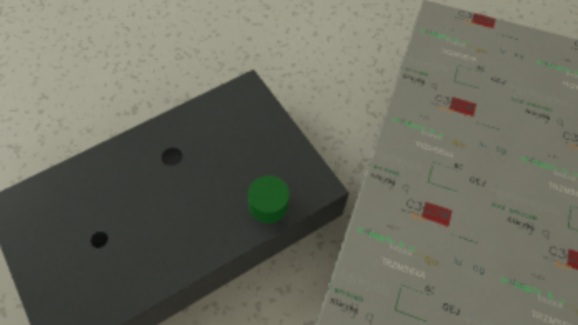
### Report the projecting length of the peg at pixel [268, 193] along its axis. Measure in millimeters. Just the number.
14

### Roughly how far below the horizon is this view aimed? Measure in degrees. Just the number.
61

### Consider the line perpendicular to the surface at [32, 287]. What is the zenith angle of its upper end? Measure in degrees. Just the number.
0

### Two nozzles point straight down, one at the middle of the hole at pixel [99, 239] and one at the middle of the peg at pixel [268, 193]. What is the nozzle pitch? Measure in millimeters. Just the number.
91

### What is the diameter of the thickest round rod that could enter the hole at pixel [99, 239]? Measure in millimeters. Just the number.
9

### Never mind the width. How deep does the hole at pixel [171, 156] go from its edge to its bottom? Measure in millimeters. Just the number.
5

